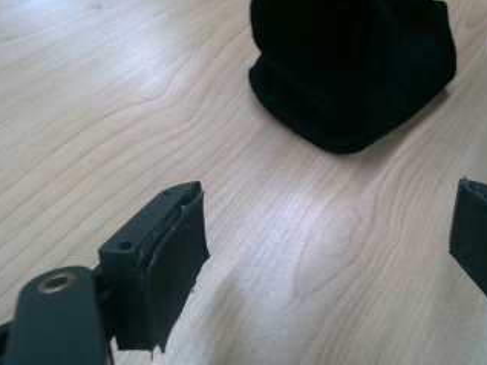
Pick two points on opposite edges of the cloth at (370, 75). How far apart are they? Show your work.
True size ≈ 11.2 cm
Opposite edges: (248, 75), (454, 75)
Size in the image = 454 − 248 = 206 px
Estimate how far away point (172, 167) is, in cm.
15.3
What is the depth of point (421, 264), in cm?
13.3
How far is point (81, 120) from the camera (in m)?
0.167
